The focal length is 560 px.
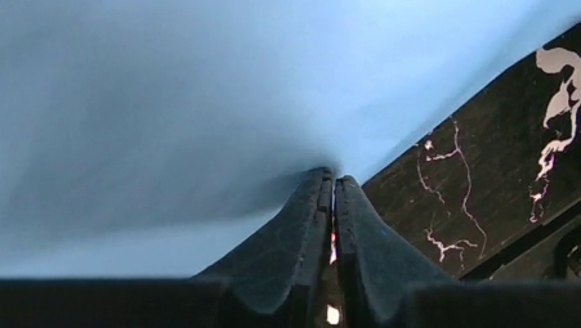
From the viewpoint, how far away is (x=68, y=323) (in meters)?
0.034

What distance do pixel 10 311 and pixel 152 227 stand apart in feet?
0.409

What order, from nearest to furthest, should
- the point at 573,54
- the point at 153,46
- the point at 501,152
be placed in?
the point at 153,46
the point at 573,54
the point at 501,152

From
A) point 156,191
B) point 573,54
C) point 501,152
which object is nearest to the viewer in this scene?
point 156,191

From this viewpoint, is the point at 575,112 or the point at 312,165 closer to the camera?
the point at 312,165

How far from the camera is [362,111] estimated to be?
147 millimetres

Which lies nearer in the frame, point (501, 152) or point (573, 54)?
point (573, 54)

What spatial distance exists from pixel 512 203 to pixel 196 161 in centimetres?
18.2

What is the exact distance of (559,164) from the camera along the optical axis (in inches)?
10.48

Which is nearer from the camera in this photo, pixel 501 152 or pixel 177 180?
pixel 177 180

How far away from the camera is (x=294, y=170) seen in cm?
15.1

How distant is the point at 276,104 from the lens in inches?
5.57

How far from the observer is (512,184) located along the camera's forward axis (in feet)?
0.852

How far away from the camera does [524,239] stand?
0.978ft

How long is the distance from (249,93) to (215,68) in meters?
0.010

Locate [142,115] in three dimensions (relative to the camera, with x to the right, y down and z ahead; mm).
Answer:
(-36, -12, 140)

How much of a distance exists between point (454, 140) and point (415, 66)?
0.277 ft

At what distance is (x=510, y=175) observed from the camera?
0.254 metres

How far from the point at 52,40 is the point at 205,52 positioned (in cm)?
3.4

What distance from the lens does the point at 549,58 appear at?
214 mm

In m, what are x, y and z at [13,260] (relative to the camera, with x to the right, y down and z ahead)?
(-0.072, 0.025, 0.155)

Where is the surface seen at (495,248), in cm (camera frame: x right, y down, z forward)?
(10.9, 4.5, 29.0)

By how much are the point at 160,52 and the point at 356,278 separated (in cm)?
7.8
